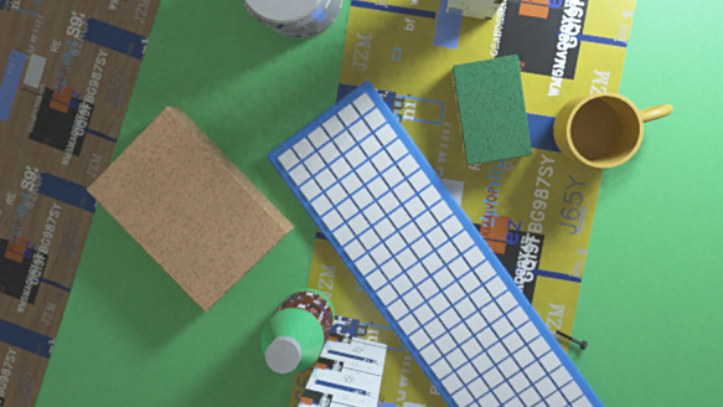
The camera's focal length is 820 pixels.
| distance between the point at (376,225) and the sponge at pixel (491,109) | 16 centimetres |
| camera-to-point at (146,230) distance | 83 centimetres |
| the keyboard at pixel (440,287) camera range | 84 centimetres |
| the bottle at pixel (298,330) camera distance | 74 centimetres |
